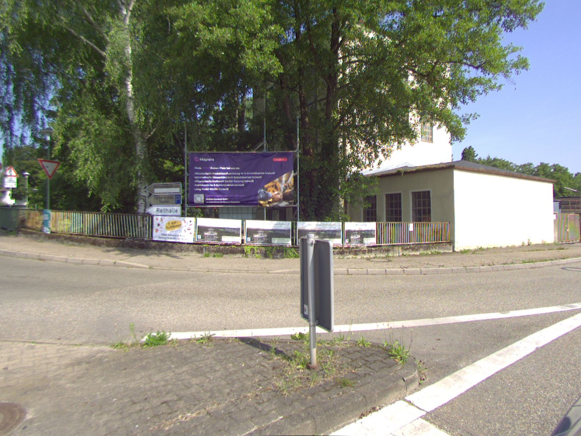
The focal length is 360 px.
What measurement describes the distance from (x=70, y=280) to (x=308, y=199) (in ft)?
25.5

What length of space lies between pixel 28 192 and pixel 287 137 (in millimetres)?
20142

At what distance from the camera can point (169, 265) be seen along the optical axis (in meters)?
9.69

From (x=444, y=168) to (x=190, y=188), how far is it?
33.1 ft

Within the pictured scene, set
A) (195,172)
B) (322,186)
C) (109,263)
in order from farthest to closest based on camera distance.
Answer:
(322,186) > (195,172) > (109,263)

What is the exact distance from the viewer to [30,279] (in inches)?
300

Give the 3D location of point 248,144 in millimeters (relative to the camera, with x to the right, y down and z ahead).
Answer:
(-1990, -3392, 17407)

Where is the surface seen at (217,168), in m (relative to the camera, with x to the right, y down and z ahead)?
(-2.36, -1.56, 11.79)

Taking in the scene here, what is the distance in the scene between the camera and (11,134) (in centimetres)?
1437

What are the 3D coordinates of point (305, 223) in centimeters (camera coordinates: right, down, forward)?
(49, 16, 1120)

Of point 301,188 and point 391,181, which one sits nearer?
point 301,188

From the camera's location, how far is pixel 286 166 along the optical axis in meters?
11.6

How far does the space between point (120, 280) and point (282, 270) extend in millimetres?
3618

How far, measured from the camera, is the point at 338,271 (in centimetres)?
906

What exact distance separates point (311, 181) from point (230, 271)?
250 inches

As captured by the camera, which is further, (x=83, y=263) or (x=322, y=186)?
(x=322, y=186)

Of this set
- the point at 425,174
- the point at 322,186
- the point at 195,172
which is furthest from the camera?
the point at 425,174

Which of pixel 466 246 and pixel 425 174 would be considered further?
pixel 425 174

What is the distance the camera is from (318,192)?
1335cm

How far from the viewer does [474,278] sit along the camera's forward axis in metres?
8.46

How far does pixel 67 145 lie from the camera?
1231 cm

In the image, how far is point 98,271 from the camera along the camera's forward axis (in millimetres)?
8682

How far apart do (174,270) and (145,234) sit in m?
4.69
